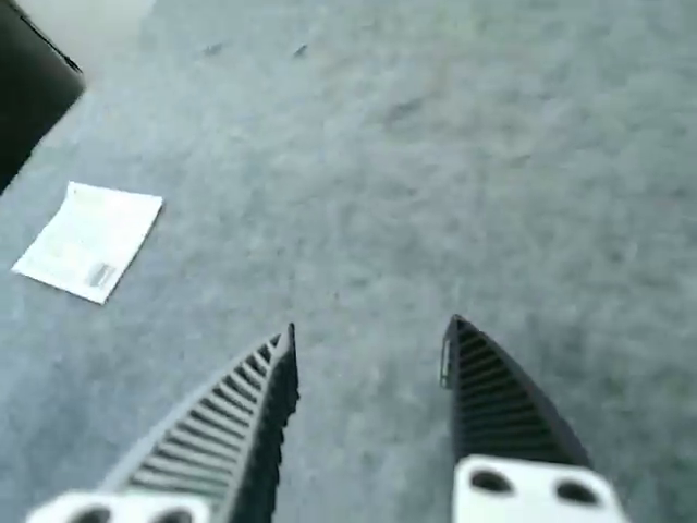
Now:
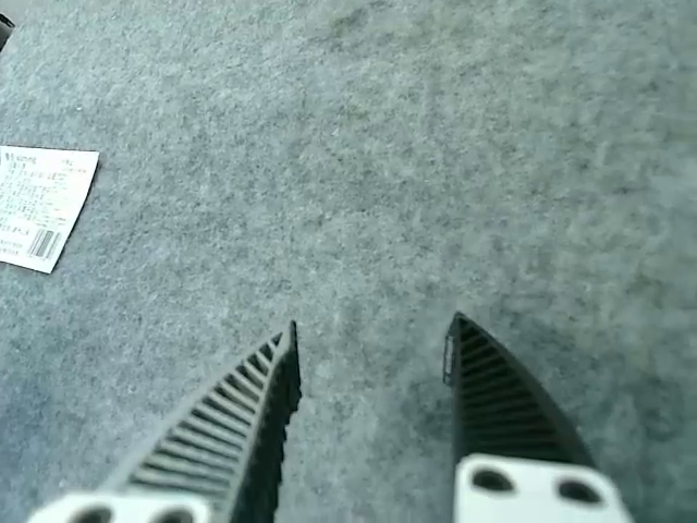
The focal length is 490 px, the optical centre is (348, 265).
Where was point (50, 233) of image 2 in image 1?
[107, 267]
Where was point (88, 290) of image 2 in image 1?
[136, 322]
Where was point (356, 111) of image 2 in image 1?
[408, 186]
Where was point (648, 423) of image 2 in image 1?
[672, 507]
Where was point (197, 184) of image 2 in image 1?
[250, 236]
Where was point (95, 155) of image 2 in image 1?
[158, 200]
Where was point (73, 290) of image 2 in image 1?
[121, 320]
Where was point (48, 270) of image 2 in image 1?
[100, 300]
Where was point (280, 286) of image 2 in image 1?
[321, 338]
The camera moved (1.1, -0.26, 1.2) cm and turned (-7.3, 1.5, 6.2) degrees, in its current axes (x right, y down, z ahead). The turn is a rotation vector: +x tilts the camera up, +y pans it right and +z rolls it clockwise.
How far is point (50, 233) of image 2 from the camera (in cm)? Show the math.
Same point in image 1: (107, 267)
Lens distortion: small
With the camera's turn undone = (107, 267) rotated by (7.3, -1.5, -6.2) degrees = (88, 231)
Parallax in x = 88 - 50 = 38 px
Pixels from centre = 88 - 348 = -260 px
Depth = (focal length · move right - pixels from centre · move ahead) / parallax = (490 · 1.1 - (-260) · 1.2) / 38 = (539 - (-312)) / 38 = 851 / 38 = 22.4 cm
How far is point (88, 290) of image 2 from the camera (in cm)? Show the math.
Same point in image 1: (136, 322)
Lens distortion: small
With the camera's turn undone = (136, 322) rotated by (7.3, -1.5, -6.2) degrees = (127, 283)
Parallax in x = 127 - 88 = 39 px
Pixels from centre = 127 - 348 = -221 px
Depth = (focal length · move right - pixels from centre · move ahead) / parallax = (490 · 1.1 - (-221) · 1.2) / 39 = (539 - (-265.2)) / 39 = 804.2 / 39 = 20.6 cm
